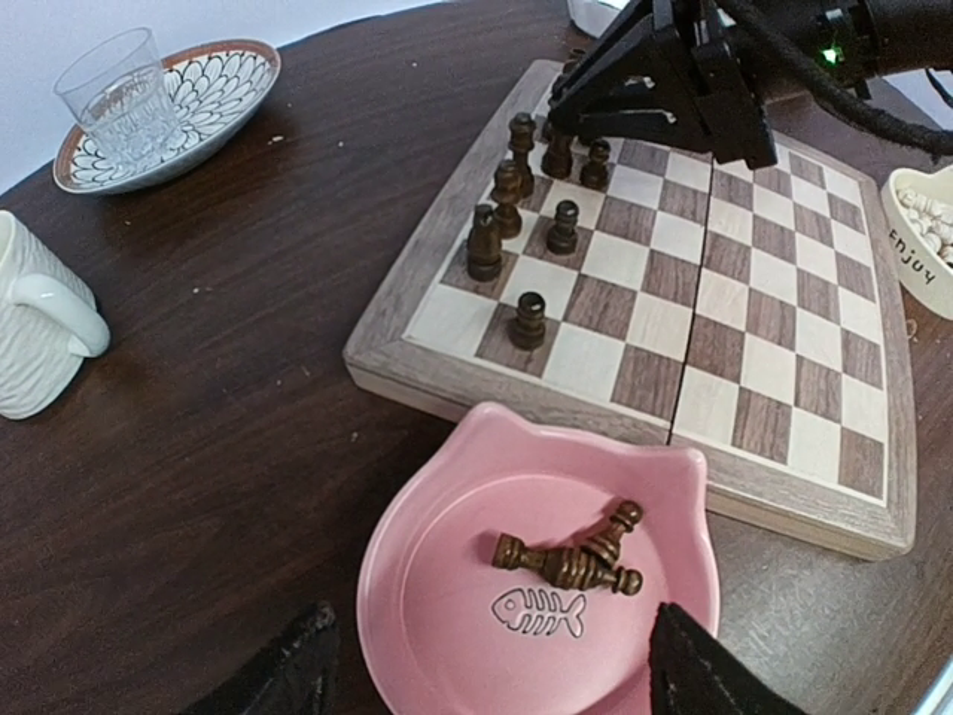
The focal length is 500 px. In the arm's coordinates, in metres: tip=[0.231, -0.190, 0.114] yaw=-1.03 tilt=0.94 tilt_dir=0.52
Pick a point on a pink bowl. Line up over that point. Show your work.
Pink bowl: at (457, 632)
Going straight down, the gripper lands at: (488, 631)
Offset right in the picture ≈ -0.012 m
Offset up in the picture ≈ 0.000 m
Picture right, in the arm's axes = (cos(yaw), sin(yaw)) = (cos(-1.03), sin(-1.03)) = (0.515, -0.857)
Picture up, in the arm's axes = (-sin(yaw), cos(yaw)) = (0.857, 0.515)
Move = offset right × picture right + offset up × picture up = -0.012 × (0.515, -0.857) + 0.000 × (0.857, 0.515) = (-0.006, 0.010) m
Goal = tip + move = (0.231, -0.190) + (-0.006, 0.010) = (0.225, -0.180) m
Distance to move = √((-0.006)² + 0.010²) = 0.012 m
Lined up already (within 0.02 m)? 0.012 < 0.02, so yes
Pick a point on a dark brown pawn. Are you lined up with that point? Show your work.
Dark brown pawn: at (484, 252)
Going straight down, the gripper lands at: (488, 631)
Offset right in the picture ≈ -0.004 m
Offset up in the picture ≈ 0.151 m
Picture right, in the arm's axes = (cos(yaw), sin(yaw)) = (cos(-1.03), sin(-1.03)) = (0.515, -0.857)
Picture up, in the arm's axes = (-sin(yaw), cos(yaw)) = (0.857, 0.515)
Move = offset right × picture right + offset up × picture up = -0.004 × (0.515, -0.857) + 0.151 × (0.857, 0.515) = (0.127, 0.081) m
Goal = tip + move = (0.231, -0.190) + (0.127, 0.081) = (0.358, -0.109) m
Distance to move = √(0.127² + 0.081²) = 0.151 m
Lined up (within 0.02 m)? 0.151 ≥ 0.02, so no
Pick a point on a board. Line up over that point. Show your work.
Board: at (725, 309)
Going straight down, the gripper lands at: (488, 631)
Offset right in the picture ≈ 0.114 m
Offset up in the picture ≈ 0.140 m
Picture right, in the arm's axes = (cos(yaw), sin(yaw)) = (cos(-1.03), sin(-1.03)) = (0.515, -0.857)
Picture up, in the arm's axes = (-sin(yaw), cos(yaw)) = (0.857, 0.515)
Move = offset right × picture right + offset up × picture up = 0.114 × (0.515, -0.857) + 0.140 × (0.857, 0.515) = (0.179, -0.026) m
Goal = tip + move = (0.231, -0.190) + (0.179, -0.026) = (0.410, -0.216) m
Distance to move = √(0.179² + (-0.026)²) = 0.181 m
Lined up already (within 0.02 m)? 0.181 ≥ 0.02, so no
